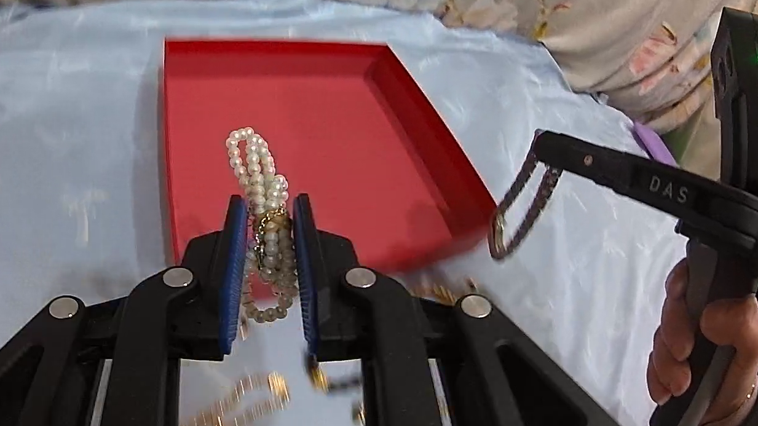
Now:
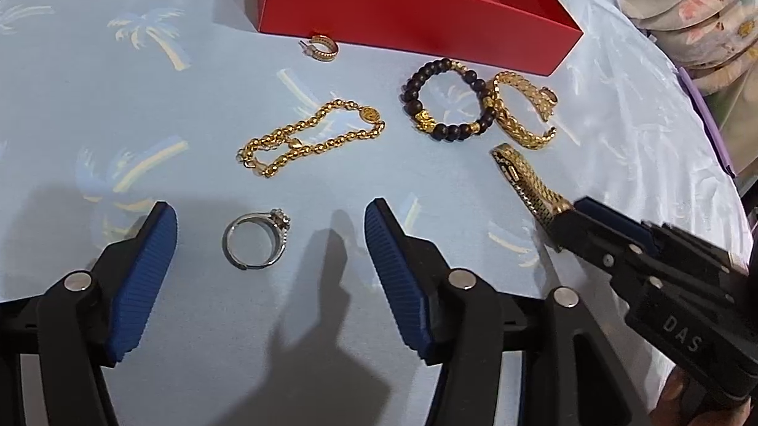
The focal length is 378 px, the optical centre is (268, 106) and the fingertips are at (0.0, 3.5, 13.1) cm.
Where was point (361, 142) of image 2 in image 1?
[271, 414]
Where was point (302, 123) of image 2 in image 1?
[221, 407]
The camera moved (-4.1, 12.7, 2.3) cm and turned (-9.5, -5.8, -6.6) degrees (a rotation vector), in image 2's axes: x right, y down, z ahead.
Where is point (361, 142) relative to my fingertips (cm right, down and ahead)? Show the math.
Same point in image 1: (271, 414)
Lens distortion: too large to triangulate
Depth ≈ 16.4 cm
Right of the camera = (x - centre x) · depth / focal length = (361 - 268) · 16.4 / 378 = 4.0 cm
Down from the camera = (y - centre y) · depth / focal length = (142 - 106) · 16.4 / 378 = 1.6 cm
From the fingertips = (right, down, depth) - fingertips = (4.0, 1.6, 16.4) - (0.0, 3.5, 13.1) = (4.0, -1.9, 3.3) cm
Between the fingers? no
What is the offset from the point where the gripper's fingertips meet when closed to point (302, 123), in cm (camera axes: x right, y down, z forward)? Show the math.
Same point in image 1: (221, 407)
Lens distortion: too large to triangulate
Depth ≈ 16.4 cm
Right of the camera = (x - centre x) · depth / focal length = (302 - 268) · 16.4 / 378 = 1.5 cm
Down from the camera = (y - centre y) · depth / focal length = (123 - 106) · 16.4 / 378 = 0.7 cm
From the fingertips = (right, down, depth) - fingertips = (1.5, 0.7, 16.4) - (0.0, 3.5, 13.1) = (1.5, -2.8, 3.3) cm
Between the fingers? no
